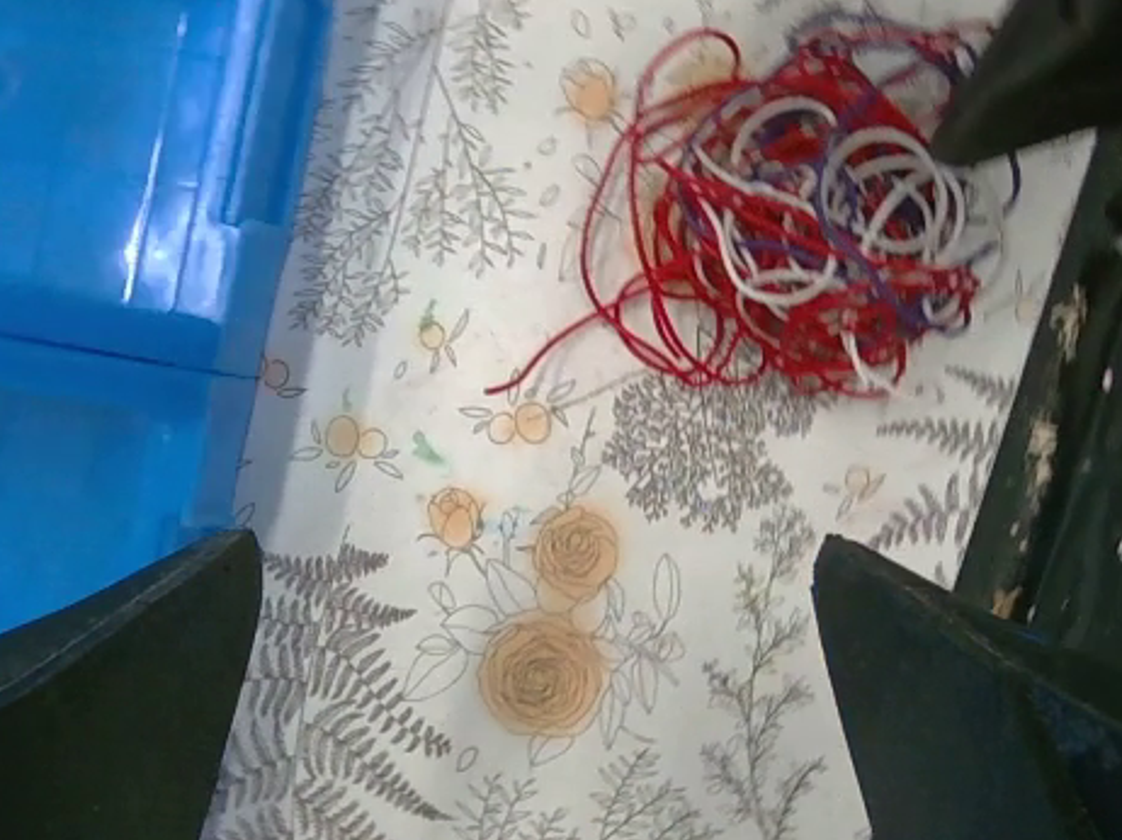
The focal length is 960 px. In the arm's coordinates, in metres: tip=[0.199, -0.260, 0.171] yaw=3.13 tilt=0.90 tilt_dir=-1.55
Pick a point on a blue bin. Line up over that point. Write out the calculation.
Blue bin: at (57, 52)
Where the gripper would land: (563, 510)
Offset right in the image: about -0.165 m
Offset up in the image: about 0.146 m
Image right, in the arm's axes = (cos(yaw), sin(yaw)) = (cos(3.13), sin(3.13)) = (-1.000, 0.012)
Image up, in the arm's axes = (-sin(yaw), cos(yaw)) = (-0.012, -1.000)
Move = offset right * image right + offset up * image up = -0.165 * (-1.000, 0.012) + 0.146 * (-0.012, -1.000) = (0.163, -0.148) m
Goal = tip + move = (0.199, -0.260) + (0.163, -0.148) = (0.362, -0.408) m
Length of the move = sqrt(0.163^2 + (-0.148)^2) = 0.220 m
Lined up already (within 0.02 m)? 0.220 >= 0.02, so no
